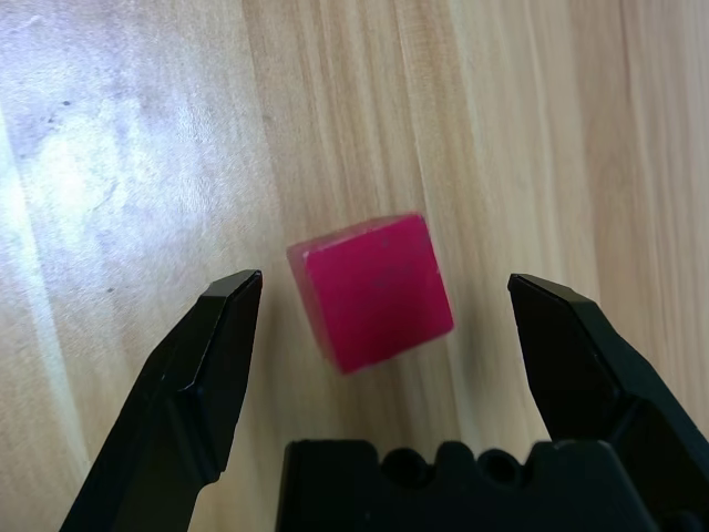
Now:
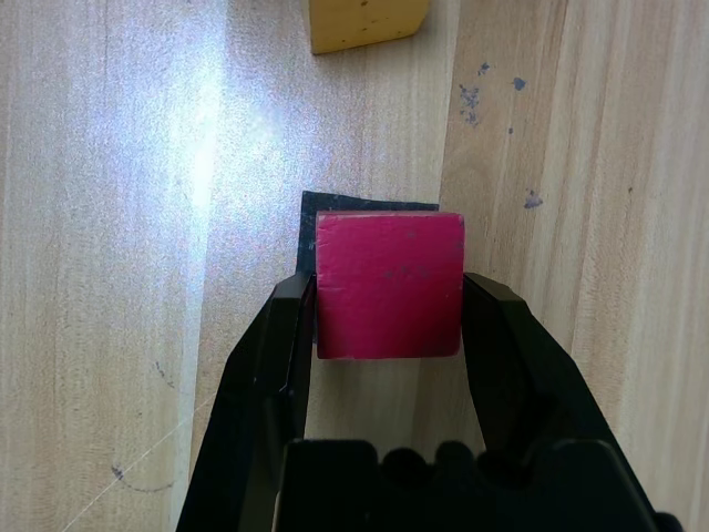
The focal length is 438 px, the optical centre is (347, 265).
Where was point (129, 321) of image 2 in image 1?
out of view
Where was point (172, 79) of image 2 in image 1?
out of view
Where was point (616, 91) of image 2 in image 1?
out of view
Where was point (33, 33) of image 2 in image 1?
out of view
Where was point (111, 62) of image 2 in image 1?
out of view
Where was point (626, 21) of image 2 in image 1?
out of view
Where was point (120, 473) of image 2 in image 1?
out of view
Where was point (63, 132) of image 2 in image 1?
out of view
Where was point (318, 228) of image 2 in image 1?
moved
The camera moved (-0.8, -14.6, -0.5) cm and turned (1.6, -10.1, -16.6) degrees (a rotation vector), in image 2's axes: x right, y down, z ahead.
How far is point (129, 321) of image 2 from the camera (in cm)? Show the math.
In image 1: out of view, so can't triangulate
Depth by eye: about 15.3 cm
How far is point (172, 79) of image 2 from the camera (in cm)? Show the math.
In image 1: out of view, so can't triangulate
Depth by eye: about 14.8 cm
